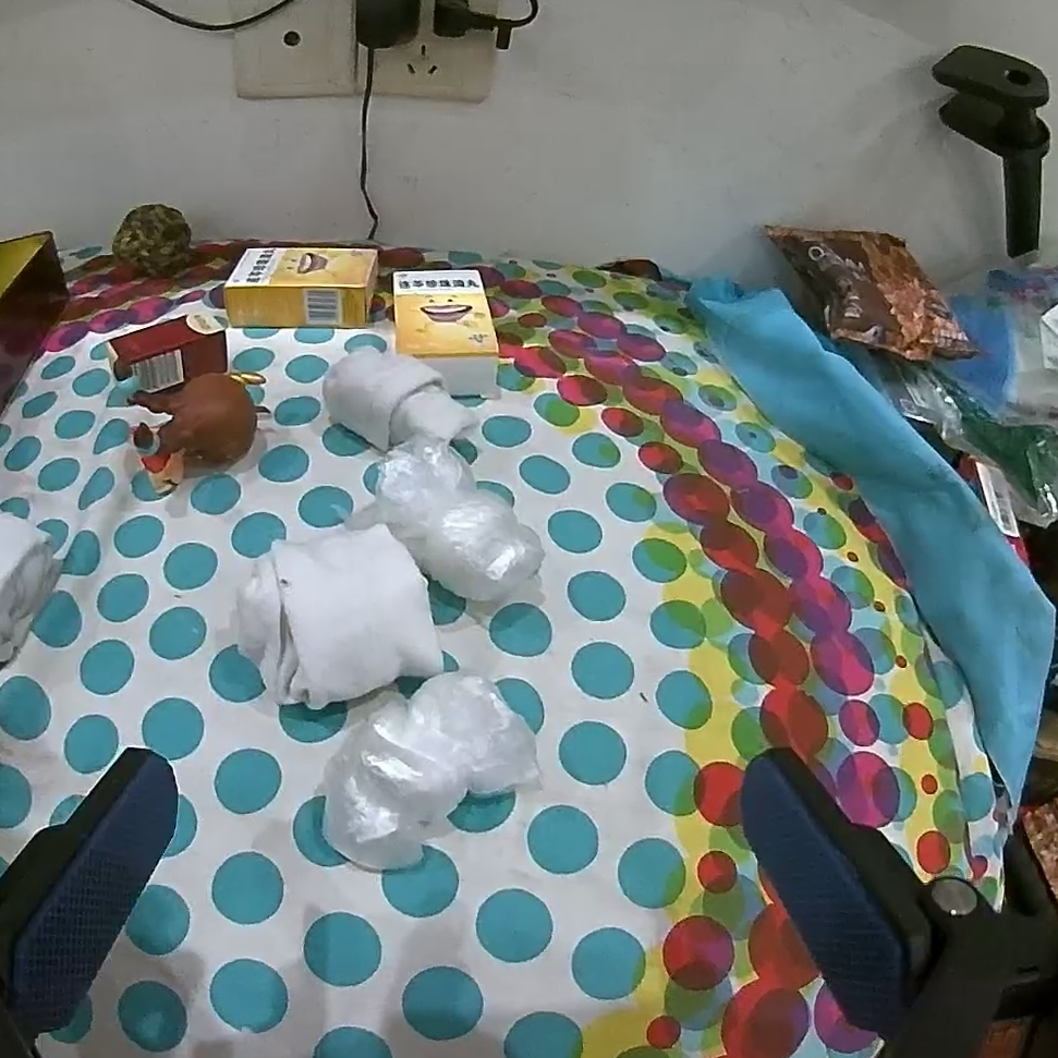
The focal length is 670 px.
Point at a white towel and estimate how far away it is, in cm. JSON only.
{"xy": [337, 609], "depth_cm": 20.8}
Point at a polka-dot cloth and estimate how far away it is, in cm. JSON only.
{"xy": [579, 998], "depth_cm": 17.4}
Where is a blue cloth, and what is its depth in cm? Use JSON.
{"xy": [990, 619], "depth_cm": 24.3}
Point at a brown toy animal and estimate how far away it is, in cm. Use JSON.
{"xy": [209, 427], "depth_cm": 27.8}
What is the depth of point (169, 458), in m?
0.28
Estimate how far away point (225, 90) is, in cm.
35.5
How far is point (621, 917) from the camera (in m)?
0.19
